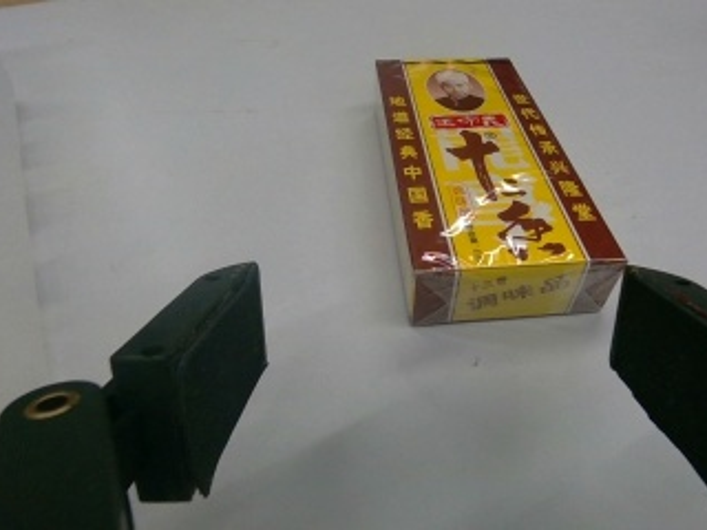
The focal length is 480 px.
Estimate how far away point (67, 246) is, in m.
0.156
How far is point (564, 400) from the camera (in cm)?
12.5
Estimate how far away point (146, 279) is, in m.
0.148
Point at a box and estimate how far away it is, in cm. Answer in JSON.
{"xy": [498, 204], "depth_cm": 13.9}
